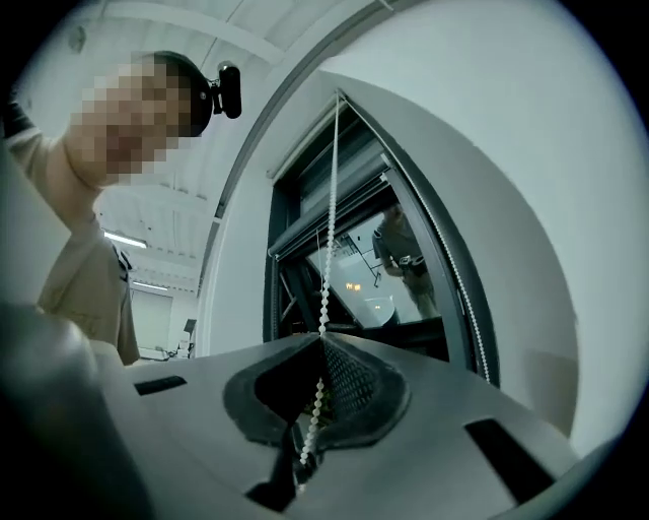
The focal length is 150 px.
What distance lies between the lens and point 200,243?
85.88 inches

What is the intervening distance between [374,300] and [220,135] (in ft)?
5.835

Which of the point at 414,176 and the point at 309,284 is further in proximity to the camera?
the point at 309,284

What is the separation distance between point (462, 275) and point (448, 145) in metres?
0.269

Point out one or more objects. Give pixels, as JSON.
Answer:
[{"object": "chain", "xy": [329, 259]}]

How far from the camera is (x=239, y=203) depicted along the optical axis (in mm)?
837

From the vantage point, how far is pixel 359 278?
1.067 metres

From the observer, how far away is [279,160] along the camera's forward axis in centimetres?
101.6

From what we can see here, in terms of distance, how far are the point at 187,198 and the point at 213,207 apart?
0.389 meters

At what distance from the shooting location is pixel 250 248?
798 millimetres

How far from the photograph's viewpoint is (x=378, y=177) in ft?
1.425

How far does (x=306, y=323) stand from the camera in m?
0.831

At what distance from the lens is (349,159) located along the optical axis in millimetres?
957

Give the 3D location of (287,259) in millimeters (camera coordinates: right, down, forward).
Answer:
(-195, 2, 834)

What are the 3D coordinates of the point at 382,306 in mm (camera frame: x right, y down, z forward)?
(411, 322, 985)

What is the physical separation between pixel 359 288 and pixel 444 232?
880 mm

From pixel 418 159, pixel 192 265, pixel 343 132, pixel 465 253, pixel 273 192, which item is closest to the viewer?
pixel 465 253

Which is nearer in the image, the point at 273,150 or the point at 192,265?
the point at 273,150
